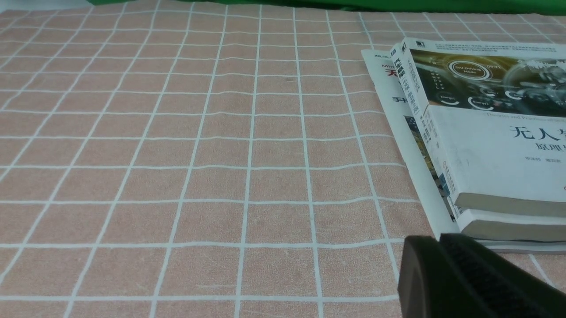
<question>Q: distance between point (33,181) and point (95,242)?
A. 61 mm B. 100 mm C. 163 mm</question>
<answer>B</answer>
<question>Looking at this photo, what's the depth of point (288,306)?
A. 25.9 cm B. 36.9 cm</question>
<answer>A</answer>
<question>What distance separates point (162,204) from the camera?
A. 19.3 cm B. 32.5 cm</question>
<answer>B</answer>
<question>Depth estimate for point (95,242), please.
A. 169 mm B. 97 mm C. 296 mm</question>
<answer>C</answer>
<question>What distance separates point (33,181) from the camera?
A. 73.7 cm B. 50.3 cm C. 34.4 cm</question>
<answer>C</answer>
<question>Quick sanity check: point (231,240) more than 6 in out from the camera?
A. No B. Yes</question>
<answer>B</answer>
